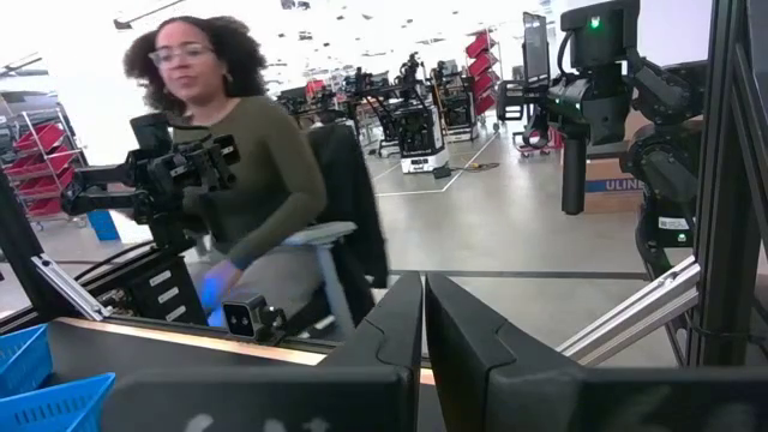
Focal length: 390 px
Seen from the wrist camera, the blue basket seen at (60, 408) is offset from the fingertips by 29 centimetres left.
Along the tool axis, the blue basket seen at (60, 408) sits beyond the tool tip by 16 centimetres.
